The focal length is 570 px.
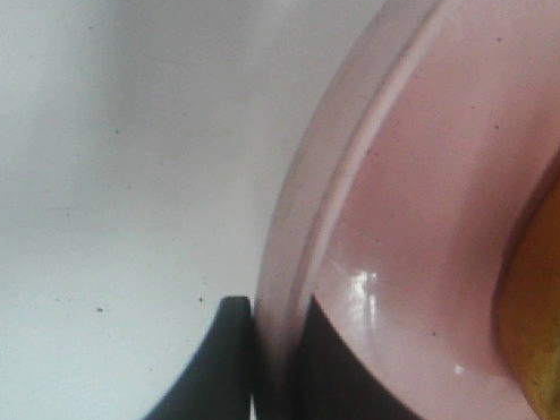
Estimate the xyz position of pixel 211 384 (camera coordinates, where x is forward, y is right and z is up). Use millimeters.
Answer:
(84, -10, -25)

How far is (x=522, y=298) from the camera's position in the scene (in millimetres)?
155

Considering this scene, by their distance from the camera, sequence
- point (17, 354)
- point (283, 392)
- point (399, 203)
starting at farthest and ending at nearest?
1. point (17, 354)
2. point (399, 203)
3. point (283, 392)

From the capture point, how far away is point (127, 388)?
0.640 feet

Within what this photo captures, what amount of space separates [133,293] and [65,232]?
3.1cm

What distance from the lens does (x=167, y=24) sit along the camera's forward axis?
0.159 metres

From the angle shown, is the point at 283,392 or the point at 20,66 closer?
the point at 283,392

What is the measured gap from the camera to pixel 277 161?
7.57 inches

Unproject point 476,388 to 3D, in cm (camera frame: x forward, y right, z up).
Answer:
(16.1, 5.4, -4.9)

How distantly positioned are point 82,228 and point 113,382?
5.7 centimetres

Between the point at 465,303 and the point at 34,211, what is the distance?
122 millimetres

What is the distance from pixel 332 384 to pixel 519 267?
0.312ft

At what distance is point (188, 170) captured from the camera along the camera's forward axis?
0.585ft

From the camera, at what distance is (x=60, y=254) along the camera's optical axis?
0.167m

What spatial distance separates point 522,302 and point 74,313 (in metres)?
0.130

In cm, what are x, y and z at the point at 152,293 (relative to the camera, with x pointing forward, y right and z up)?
(18.7, -4.2, -2.8)

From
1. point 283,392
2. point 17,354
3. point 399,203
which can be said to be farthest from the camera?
point 17,354

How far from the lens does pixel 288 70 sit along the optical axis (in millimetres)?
182

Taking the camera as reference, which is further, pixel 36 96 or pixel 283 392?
pixel 36 96

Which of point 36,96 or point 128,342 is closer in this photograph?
point 36,96

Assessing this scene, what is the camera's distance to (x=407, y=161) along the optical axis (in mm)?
135

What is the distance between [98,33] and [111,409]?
12.4 cm

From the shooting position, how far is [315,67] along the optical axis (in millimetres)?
187
